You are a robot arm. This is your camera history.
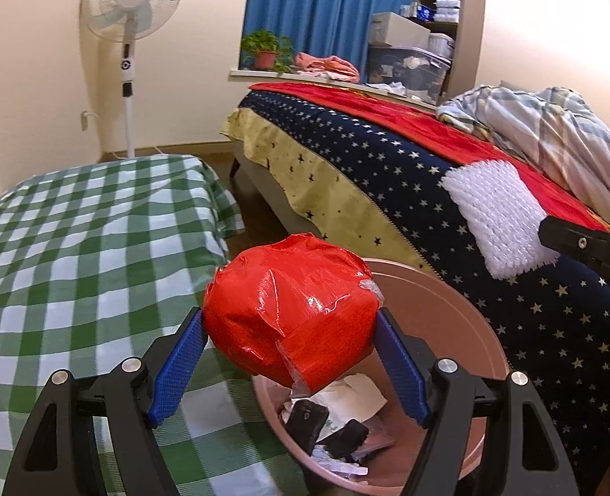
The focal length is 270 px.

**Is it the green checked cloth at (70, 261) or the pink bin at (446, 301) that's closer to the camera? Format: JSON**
{"answer": "green checked cloth"}

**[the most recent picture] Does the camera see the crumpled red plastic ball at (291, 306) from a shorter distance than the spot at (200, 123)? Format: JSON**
{"answer": true}

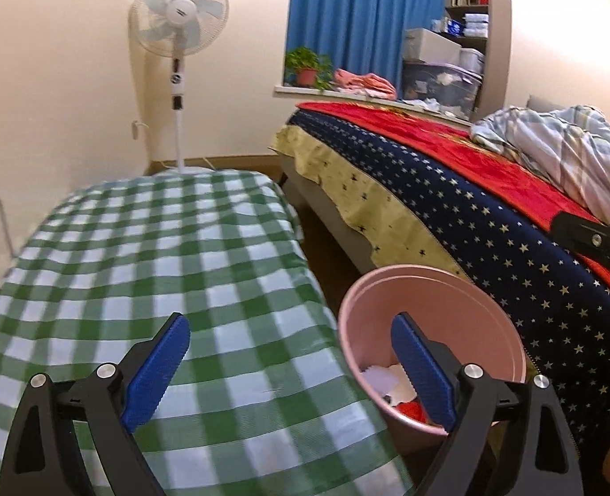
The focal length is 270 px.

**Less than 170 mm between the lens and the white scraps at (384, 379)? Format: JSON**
{"answer": false}

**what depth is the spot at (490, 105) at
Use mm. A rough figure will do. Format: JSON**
{"answer_mm": 1823}

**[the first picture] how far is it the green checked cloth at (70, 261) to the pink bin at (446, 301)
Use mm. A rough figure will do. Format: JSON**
{"answer_mm": 418}

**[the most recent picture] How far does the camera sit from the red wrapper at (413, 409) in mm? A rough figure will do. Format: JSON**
{"answer_mm": 338}

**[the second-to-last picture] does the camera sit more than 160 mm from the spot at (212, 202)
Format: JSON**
{"answer": true}

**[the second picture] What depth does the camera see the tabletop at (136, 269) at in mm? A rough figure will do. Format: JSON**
{"answer_mm": 286}

